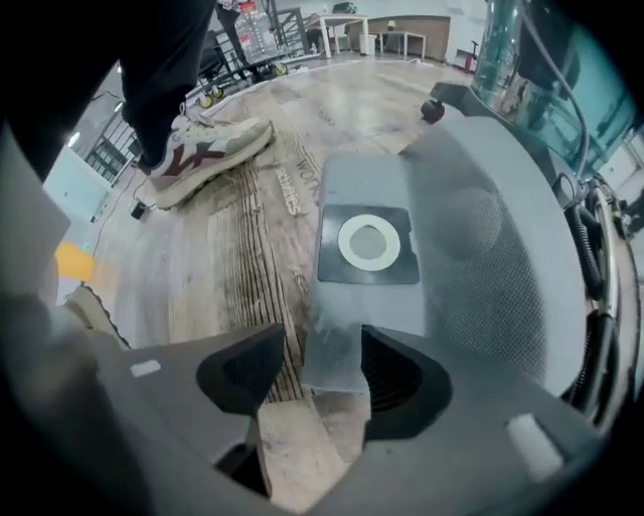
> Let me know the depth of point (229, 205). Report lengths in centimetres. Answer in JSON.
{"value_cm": 21.6}
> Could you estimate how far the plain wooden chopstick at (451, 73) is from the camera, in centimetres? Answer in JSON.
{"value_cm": null}
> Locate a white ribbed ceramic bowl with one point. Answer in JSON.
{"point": null}
